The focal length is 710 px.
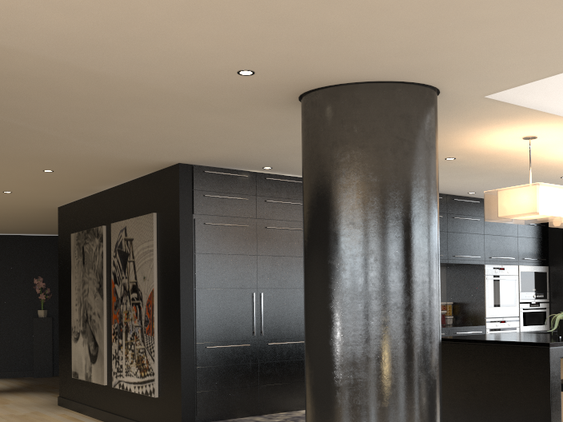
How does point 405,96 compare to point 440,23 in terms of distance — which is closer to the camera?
point 440,23

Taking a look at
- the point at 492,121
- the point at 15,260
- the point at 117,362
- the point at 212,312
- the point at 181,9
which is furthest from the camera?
the point at 15,260

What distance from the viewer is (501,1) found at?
3271 mm

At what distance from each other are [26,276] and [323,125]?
1073cm

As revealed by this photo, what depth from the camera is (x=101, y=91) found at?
464cm

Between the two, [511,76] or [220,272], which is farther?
[220,272]

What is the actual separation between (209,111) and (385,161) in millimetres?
1412

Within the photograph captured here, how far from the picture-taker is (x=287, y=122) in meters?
5.42

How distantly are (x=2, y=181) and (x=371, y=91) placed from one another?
198 inches

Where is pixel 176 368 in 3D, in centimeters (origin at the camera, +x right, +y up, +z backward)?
(-102, -151, -674)

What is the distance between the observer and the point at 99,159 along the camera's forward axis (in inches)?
266

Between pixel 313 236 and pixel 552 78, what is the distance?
2223 mm

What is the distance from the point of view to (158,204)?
23.8 feet

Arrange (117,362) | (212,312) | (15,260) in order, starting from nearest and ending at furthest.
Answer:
(212,312) < (117,362) < (15,260)

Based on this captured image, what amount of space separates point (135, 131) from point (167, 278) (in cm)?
184

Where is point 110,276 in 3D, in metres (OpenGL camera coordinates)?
(-1.98, -0.76, -8.24)

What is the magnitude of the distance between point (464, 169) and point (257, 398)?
10.4 feet

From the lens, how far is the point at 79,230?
9.19 meters

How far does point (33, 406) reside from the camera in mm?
9575

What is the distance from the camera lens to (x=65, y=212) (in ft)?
31.7

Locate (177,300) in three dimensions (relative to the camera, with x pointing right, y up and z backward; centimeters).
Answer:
(-99, -87, -678)

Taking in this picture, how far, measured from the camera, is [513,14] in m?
3.42

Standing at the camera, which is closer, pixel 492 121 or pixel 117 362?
pixel 492 121
